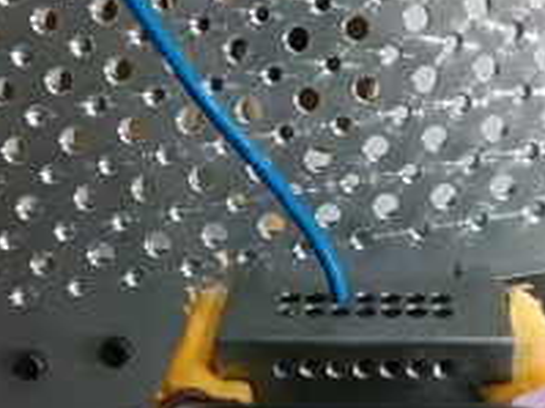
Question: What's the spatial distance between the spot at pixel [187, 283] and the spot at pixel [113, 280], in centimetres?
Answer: Estimated: 2.6 centimetres.

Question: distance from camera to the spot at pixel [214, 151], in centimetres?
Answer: It's 28.1 centimetres away.

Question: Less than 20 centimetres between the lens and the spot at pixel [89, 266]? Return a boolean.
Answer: False

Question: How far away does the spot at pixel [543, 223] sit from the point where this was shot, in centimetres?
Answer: Depth: 27.2 centimetres.

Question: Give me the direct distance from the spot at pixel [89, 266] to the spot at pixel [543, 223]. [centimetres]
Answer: They're about 15.7 centimetres apart.

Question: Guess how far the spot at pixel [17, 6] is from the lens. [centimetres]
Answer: Approximately 28.1 centimetres.

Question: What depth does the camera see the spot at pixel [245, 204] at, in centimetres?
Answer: Around 28.7 centimetres.

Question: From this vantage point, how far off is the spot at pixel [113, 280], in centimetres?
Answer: Depth: 29.3 centimetres.

